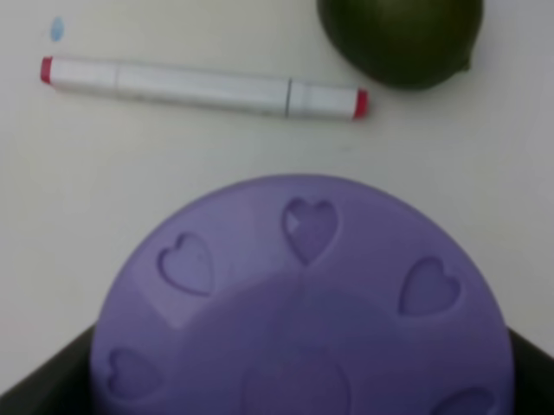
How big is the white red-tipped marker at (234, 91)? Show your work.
True size: about 15.3 cm
Endpoints: (40, 70), (368, 106)
Size in pixels = sqrt((368 - 40)^2 + (106 - 70)^2) = 330 px
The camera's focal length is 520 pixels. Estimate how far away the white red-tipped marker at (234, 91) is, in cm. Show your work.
Depth = focal length * true size / size in pixels = 520 * 15.3 / 330 = 24.1 cm
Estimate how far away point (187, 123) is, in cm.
25.6
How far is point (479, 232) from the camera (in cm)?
25.5
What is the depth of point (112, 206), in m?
0.254
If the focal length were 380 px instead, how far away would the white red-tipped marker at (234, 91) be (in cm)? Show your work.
Depth = focal length * true size / size in pixels = 380 * 15.3 / 330 = 17.6 cm
